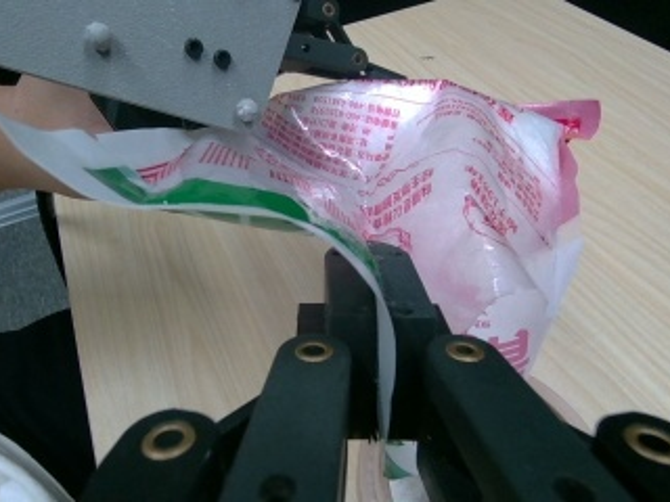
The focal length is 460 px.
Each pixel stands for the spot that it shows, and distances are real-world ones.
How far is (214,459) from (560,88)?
47.6 centimetres

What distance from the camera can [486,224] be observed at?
0.425ft

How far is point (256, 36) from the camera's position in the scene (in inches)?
4.32

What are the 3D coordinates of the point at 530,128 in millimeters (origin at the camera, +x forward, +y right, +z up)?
(160, 68, 43)

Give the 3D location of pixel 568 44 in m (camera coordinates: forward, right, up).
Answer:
(0.484, 0.247, 0.218)

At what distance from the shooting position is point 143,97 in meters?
0.102

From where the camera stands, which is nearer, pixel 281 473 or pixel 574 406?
pixel 281 473

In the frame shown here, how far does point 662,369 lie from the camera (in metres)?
0.259

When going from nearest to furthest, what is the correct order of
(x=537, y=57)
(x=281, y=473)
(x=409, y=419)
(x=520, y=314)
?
1. (x=281, y=473)
2. (x=409, y=419)
3. (x=520, y=314)
4. (x=537, y=57)

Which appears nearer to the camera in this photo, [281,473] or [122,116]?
[281,473]

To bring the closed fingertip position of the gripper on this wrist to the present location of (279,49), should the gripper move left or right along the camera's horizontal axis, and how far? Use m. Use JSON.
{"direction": "left", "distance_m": 0.020}

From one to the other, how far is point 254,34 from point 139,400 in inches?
8.62

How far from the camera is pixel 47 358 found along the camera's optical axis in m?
0.338

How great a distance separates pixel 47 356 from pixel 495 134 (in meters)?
0.352

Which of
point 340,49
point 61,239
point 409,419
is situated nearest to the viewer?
point 409,419

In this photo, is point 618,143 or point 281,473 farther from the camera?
point 618,143

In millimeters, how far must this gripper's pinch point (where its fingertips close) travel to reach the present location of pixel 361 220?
33

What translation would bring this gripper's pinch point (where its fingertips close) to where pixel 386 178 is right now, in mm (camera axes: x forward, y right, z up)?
(35, 10, 30)

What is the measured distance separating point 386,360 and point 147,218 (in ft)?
1.010

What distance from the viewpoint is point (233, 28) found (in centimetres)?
10.7

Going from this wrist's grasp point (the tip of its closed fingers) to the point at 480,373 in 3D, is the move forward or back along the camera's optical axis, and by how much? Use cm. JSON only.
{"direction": "back", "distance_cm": 4.6}

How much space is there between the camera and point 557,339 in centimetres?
27.1

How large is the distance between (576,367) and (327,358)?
24.1 cm

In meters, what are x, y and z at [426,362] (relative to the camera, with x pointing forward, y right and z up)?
(0.072, 0.014, -0.018)

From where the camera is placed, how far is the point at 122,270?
0.311 metres

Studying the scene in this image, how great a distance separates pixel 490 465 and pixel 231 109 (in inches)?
3.71

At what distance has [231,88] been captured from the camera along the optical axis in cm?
11.0
